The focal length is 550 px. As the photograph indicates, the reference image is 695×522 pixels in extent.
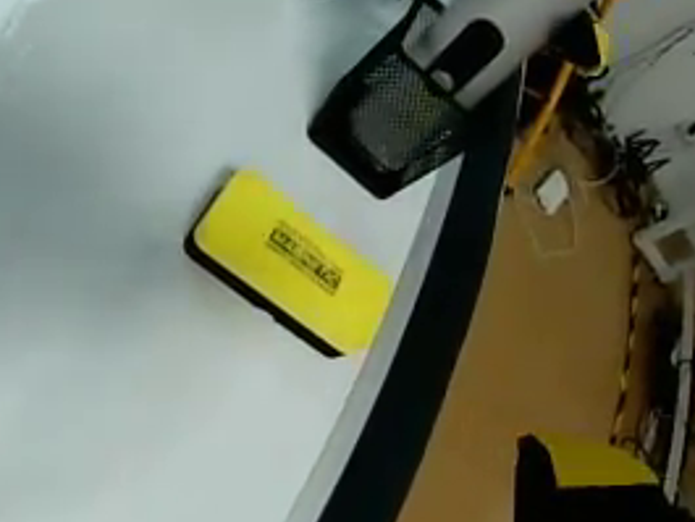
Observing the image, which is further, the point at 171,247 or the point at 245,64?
the point at 245,64

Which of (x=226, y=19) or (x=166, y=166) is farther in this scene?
(x=226, y=19)

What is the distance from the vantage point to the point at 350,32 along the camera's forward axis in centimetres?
40.7

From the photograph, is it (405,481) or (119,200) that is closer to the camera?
(119,200)

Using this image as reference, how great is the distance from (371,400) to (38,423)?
181mm

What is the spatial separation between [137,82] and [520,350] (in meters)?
1.577

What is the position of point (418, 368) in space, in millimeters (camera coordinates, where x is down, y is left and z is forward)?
(68, -47, 347)

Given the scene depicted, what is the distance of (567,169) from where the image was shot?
215.0cm

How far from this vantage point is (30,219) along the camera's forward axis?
0.230 meters

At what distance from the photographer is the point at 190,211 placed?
0.281 metres

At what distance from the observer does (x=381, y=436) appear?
0.317m

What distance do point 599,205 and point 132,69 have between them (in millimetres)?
2300

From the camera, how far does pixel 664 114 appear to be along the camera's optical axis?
2414mm

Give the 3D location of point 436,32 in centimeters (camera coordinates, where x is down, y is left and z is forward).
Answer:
(-11.5, -5.1, 26.8)

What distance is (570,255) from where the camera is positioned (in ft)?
6.474

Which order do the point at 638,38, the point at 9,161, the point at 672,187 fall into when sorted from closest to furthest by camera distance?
the point at 9,161 → the point at 638,38 → the point at 672,187

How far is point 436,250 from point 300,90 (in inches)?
5.67

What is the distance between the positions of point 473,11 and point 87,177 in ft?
0.689

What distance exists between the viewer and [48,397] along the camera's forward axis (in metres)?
0.213

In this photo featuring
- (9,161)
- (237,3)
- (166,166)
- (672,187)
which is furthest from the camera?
(672,187)

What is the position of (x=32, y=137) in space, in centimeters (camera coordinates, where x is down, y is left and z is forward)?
(-6.1, 15.7, 24.1)

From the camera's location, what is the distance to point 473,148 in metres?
0.454

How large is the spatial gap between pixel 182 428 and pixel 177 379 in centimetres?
2.5
